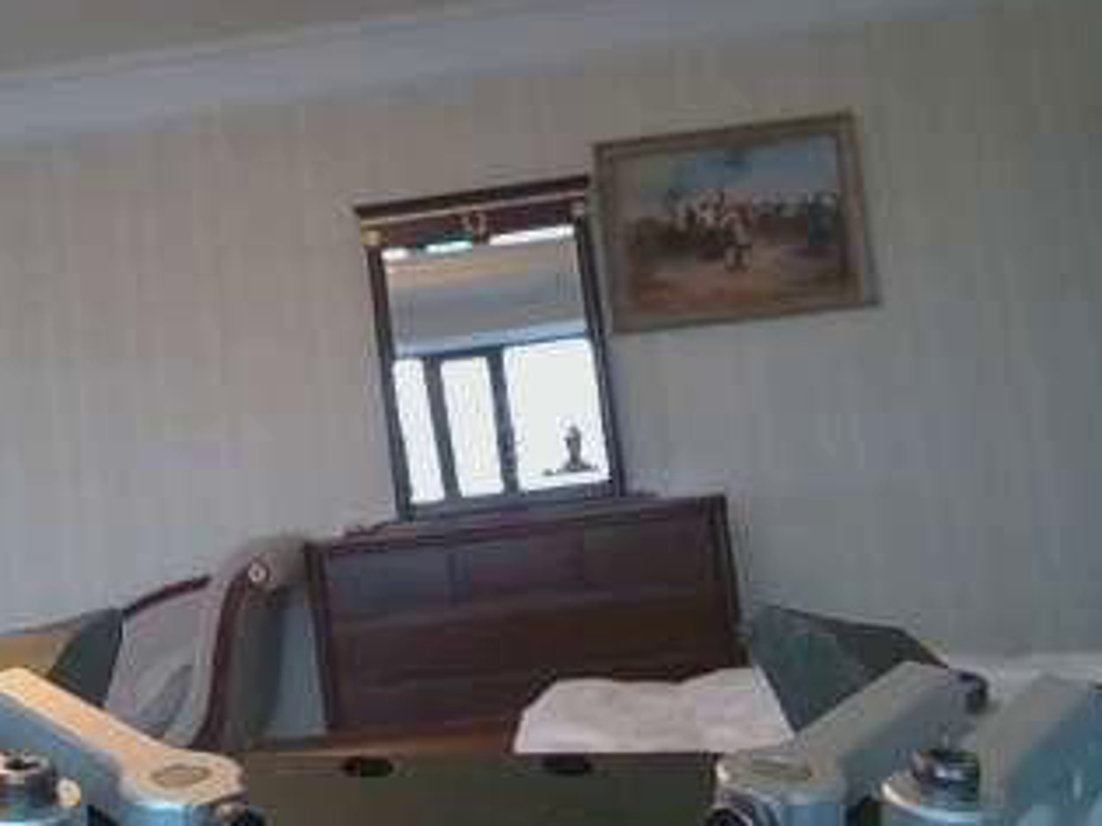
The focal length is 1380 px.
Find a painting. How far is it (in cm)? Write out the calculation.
Location: (736, 218)
Opposite edges: (602, 240), (862, 208)
Size in the image = sqrt((862 - 602)**2 + (240 - 208)**2) = 262 px
Real size ~ 81.4 cm
Depth = focal length * real size / size in the image = 1380 * 81.4 / 262 = 428.7 cm
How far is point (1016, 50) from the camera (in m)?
4.305
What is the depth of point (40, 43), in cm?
420.1
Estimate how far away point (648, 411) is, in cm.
425.1
